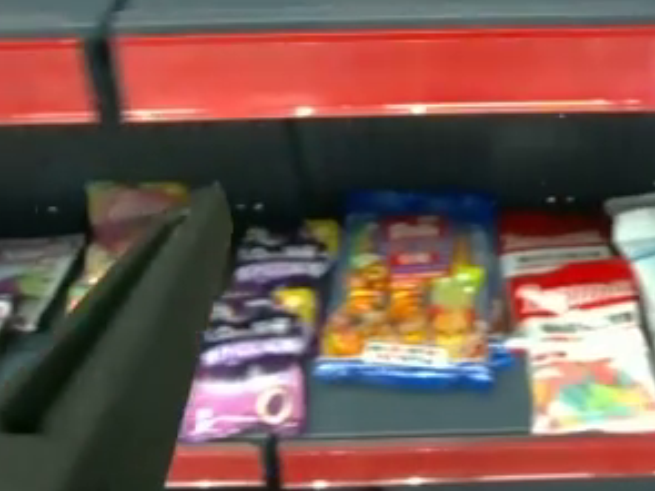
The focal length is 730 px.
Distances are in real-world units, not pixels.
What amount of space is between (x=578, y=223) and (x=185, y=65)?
0.520 meters

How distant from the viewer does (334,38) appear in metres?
0.344

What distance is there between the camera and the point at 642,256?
0.656m

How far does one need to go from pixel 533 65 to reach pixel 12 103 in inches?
9.99

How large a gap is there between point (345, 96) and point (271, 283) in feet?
1.353

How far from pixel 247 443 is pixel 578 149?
43.5cm

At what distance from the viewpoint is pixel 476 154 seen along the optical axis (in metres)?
0.755

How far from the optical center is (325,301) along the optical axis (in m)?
0.727

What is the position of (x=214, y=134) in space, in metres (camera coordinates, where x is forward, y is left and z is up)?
(0.793, 0.112, 0.115)

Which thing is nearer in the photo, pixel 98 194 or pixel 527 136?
pixel 527 136

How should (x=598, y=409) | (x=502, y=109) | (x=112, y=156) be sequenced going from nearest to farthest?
(x=502, y=109) < (x=598, y=409) < (x=112, y=156)

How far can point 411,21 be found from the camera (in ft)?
1.101

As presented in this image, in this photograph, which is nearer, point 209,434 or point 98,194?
point 209,434

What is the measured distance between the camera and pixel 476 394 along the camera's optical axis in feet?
2.082

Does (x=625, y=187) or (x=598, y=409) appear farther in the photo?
(x=625, y=187)

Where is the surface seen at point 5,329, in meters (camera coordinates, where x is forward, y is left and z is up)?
(0.773, 0.304, -0.082)

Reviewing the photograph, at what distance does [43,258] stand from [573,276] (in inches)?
21.61

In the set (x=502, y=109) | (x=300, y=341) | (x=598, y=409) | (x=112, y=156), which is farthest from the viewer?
(x=112, y=156)

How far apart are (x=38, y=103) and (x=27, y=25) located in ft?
0.119

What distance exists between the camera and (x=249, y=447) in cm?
63.9

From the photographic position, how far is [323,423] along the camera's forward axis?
64.2 cm

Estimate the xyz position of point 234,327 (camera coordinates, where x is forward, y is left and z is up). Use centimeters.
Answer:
(71.9, 8.4, -7.9)

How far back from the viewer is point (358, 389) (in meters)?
0.656
